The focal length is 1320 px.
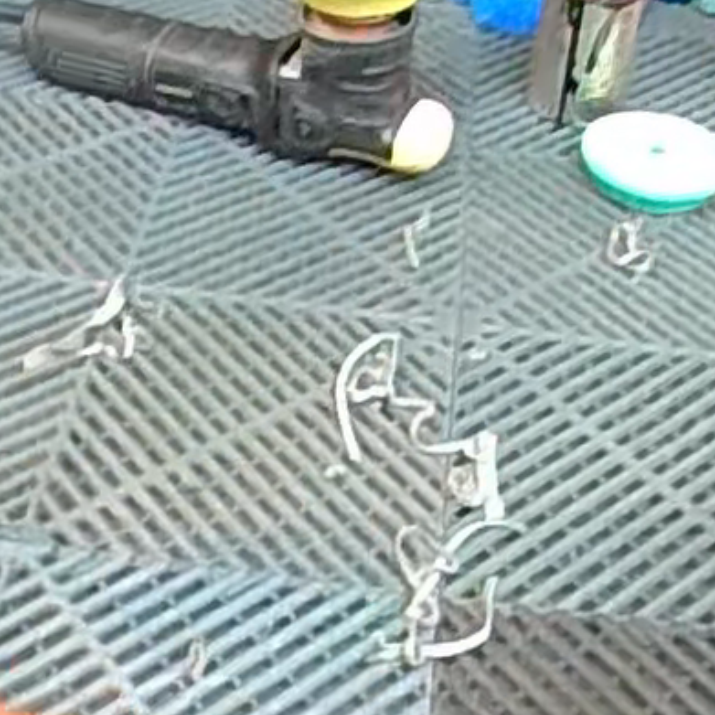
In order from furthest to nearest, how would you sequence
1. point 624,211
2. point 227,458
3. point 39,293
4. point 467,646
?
point 624,211
point 39,293
point 227,458
point 467,646

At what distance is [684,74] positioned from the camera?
100.9 cm

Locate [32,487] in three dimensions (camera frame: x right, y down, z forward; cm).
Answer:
(-16.0, 6.4, 65.4)

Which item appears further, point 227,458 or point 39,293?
point 39,293

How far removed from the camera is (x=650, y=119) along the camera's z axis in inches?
35.29

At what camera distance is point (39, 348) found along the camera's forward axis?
0.724m

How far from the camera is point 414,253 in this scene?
2.690 ft

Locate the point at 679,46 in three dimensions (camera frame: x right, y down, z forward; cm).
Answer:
(25.7, -24.8, 104.0)

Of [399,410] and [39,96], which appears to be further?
[39,96]

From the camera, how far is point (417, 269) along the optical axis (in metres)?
0.808

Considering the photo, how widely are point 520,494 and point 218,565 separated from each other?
0.516 feet

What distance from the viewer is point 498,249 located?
0.828 metres

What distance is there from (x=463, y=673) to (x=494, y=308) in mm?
255

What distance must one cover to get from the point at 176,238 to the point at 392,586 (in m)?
0.300

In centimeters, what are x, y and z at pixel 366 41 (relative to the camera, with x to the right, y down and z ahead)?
(0.6, -19.6, 80.9)

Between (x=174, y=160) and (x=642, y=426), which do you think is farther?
(x=174, y=160)

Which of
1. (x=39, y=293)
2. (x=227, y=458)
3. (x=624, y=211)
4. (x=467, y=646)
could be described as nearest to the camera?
(x=467, y=646)

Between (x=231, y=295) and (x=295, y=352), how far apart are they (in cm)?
6.7

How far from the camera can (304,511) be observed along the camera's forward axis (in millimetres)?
658

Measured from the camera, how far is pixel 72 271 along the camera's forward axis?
0.783 m

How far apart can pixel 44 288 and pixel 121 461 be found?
0.146 metres

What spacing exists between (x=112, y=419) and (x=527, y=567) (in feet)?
0.748

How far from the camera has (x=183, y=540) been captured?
2.108 feet
